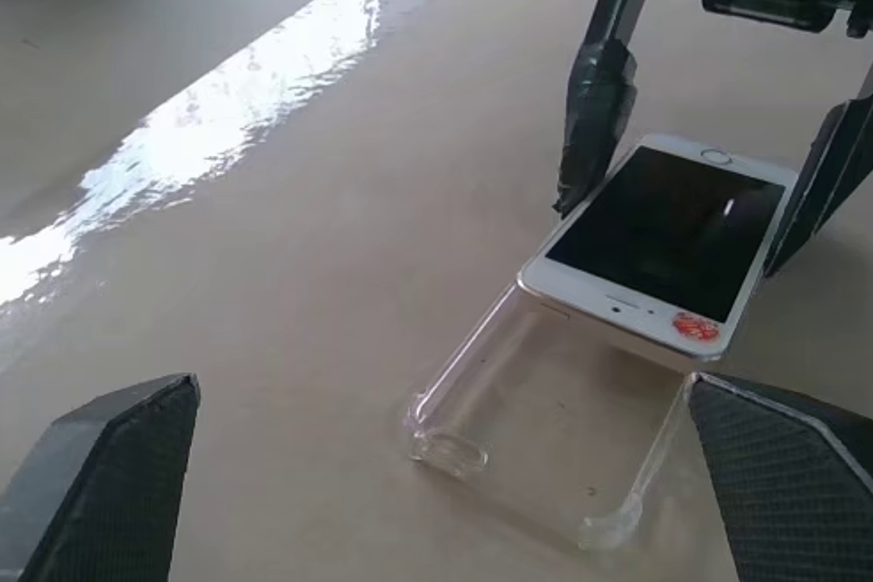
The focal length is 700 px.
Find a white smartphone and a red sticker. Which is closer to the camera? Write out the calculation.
White smartphone: at (660, 252), depth ≈ 19.4 cm
Red sticker: at (692, 327), depth ≈ 17.3 cm
Compare the depths: 17.3 < 19.4
Closer to the camera: red sticker
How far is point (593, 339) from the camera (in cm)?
20.3
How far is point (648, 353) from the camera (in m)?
0.17
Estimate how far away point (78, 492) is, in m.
0.07
